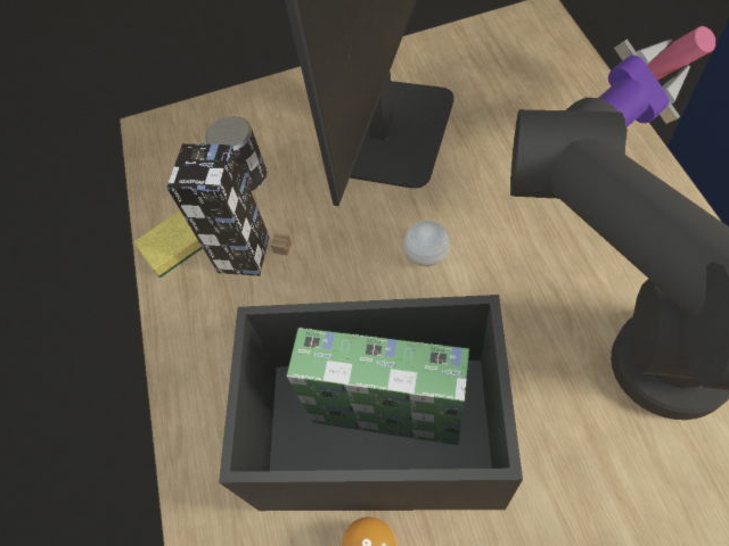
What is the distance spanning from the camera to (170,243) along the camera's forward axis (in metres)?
0.956

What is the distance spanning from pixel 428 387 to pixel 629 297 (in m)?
0.379

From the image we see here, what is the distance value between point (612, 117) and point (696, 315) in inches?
10.78

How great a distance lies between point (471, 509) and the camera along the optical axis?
744 mm

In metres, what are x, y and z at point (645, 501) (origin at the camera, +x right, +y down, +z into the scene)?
(0.325, 0.265, 0.740)

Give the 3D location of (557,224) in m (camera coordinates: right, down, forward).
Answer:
(0.285, -0.072, 0.939)

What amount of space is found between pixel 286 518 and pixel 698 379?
48.7 cm

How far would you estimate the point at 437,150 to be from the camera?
1.021m

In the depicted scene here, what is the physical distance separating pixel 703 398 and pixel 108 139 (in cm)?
222.2

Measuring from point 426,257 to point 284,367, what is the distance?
25.2cm

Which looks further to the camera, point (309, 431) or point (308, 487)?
point (309, 431)

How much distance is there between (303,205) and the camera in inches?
39.48

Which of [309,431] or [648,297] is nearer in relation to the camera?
[648,297]

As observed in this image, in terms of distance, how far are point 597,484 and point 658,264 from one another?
0.299 metres

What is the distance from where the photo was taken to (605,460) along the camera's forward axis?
76.7 cm

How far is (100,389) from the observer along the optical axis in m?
1.838

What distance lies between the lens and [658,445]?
0.770 metres

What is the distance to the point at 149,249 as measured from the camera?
3.130ft

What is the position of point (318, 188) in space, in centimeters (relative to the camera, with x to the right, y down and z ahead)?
(-7.6, -13.9, 101.7)

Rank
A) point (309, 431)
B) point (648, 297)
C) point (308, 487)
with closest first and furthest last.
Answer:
point (308, 487), point (648, 297), point (309, 431)

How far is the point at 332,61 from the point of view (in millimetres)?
682

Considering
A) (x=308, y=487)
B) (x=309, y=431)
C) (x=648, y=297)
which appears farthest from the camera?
(x=309, y=431)
